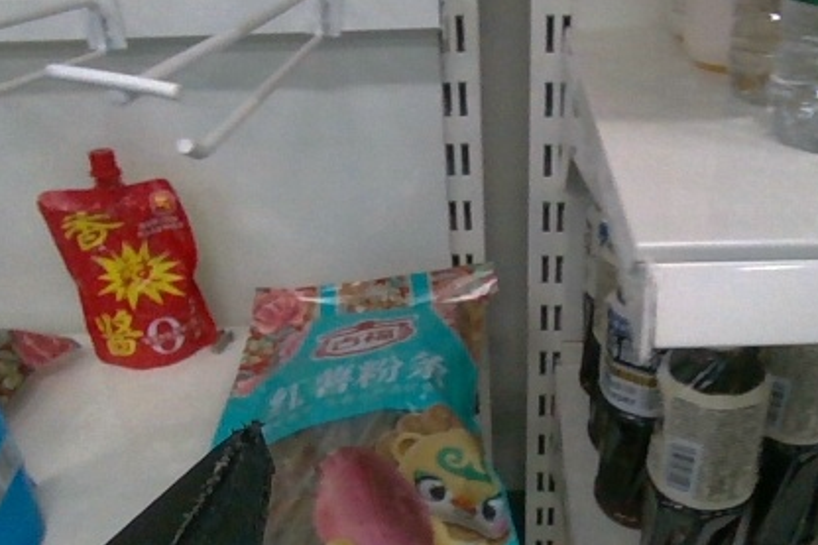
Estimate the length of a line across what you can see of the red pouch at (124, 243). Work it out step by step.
Physical span ≈ 17.5 cm
Edge pixels: (90, 154), (171, 363)
Span in pixels = √((171 − 90)² + (363 − 154)²) = 224 px
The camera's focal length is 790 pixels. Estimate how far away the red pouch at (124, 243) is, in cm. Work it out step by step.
Distance = focal length × physical span / span in pixels = 790 × 17.5 / 224 = 61.7 cm
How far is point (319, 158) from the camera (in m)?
0.622
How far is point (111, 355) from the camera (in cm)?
62.7
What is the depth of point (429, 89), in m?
0.603
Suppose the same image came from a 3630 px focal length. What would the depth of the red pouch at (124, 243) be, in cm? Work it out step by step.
Distance = focal length × physical span / span in pixels = 3630 × 17.5 / 224 = 283.6 cm
